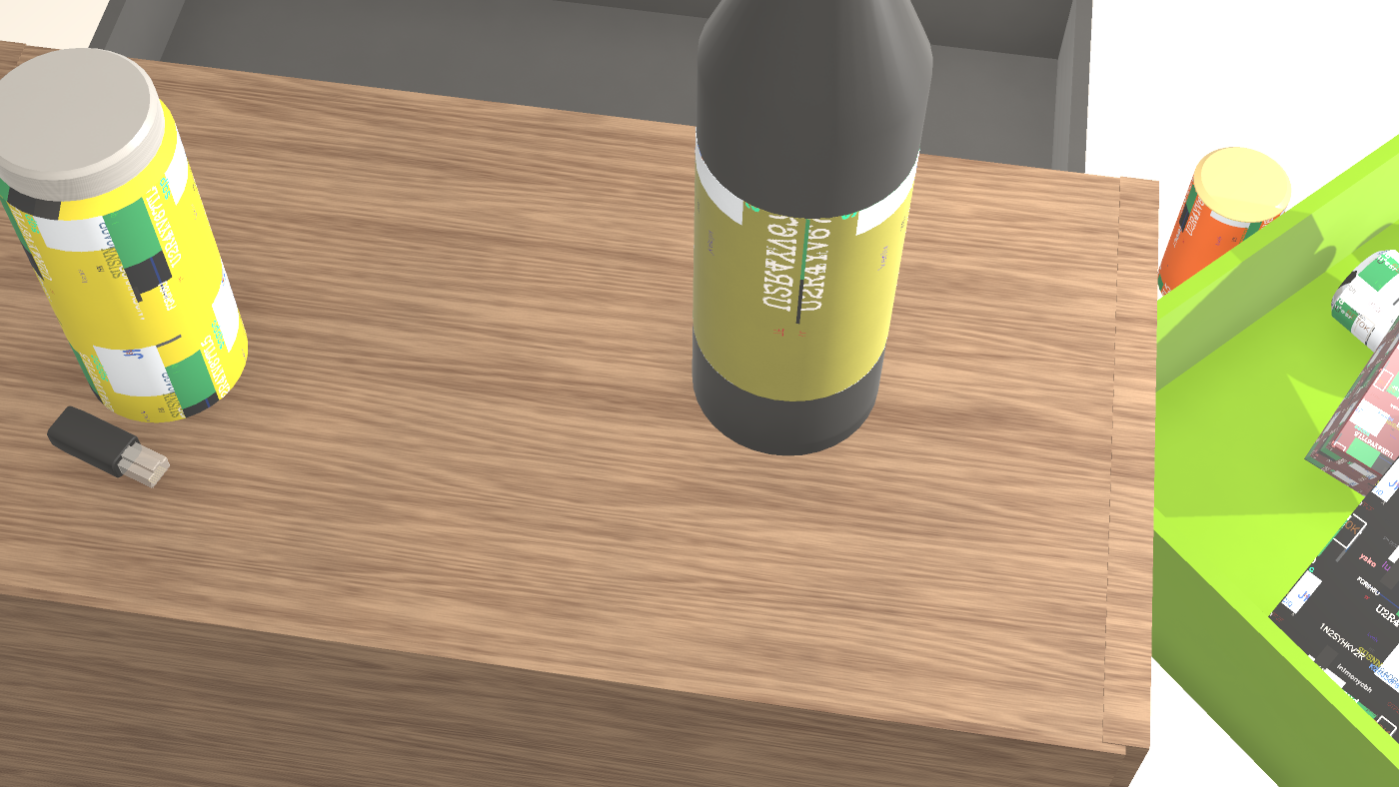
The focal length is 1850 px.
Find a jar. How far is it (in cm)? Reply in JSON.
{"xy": [118, 234], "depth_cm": 63.2}
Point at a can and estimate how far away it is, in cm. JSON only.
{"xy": [1222, 210], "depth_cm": 124.2}
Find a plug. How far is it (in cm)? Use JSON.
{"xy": [106, 446], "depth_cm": 71.5}
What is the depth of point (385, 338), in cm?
75.8
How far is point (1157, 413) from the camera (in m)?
1.292
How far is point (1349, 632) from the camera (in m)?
1.148
